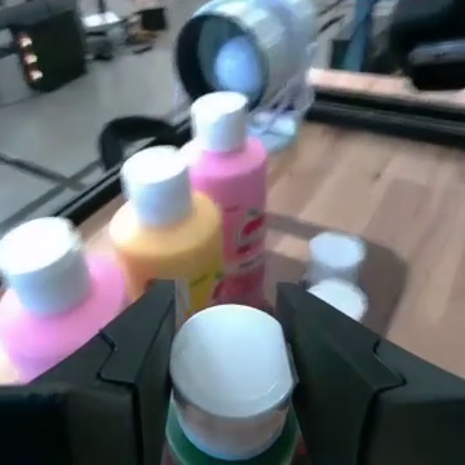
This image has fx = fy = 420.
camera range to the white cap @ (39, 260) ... 13.0 cm
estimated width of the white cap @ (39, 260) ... 2.6 cm
